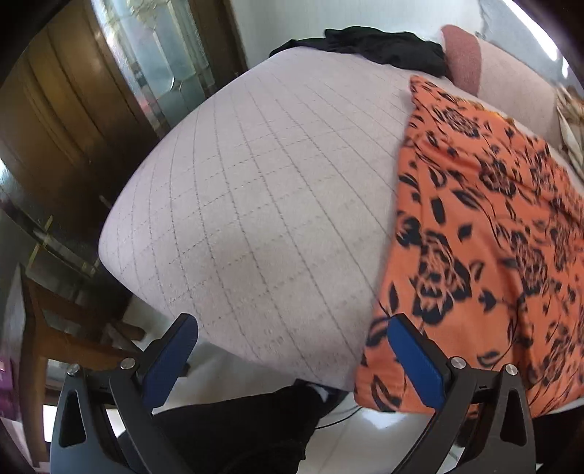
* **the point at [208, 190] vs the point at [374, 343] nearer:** point at [374, 343]
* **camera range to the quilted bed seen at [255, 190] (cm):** 20.2
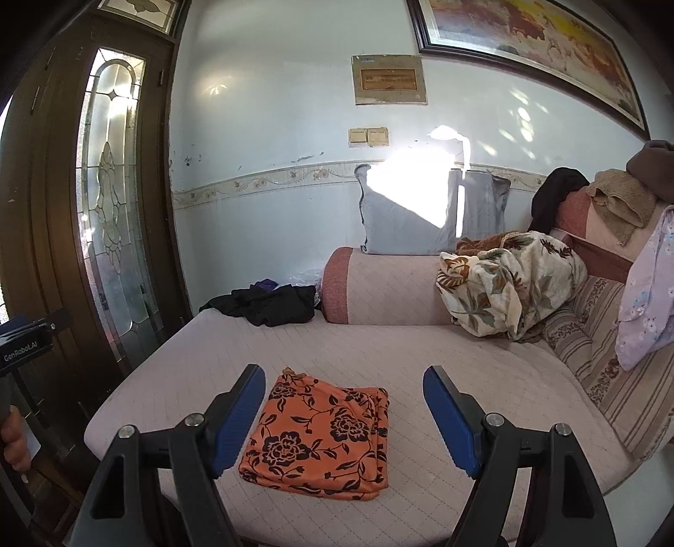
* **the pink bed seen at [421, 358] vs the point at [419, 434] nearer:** point at [419, 434]
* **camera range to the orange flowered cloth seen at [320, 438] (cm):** 37.5
